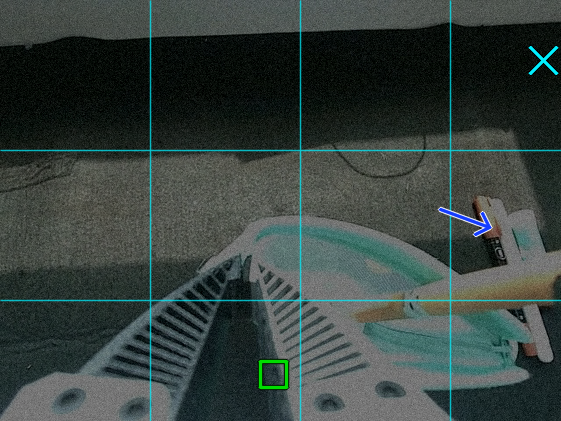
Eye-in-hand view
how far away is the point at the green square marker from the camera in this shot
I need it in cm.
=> 9.5
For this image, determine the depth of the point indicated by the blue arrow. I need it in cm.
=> 30.4
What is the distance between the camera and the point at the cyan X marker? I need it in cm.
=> 33.7
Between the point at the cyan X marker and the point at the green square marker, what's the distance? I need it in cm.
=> 37.1
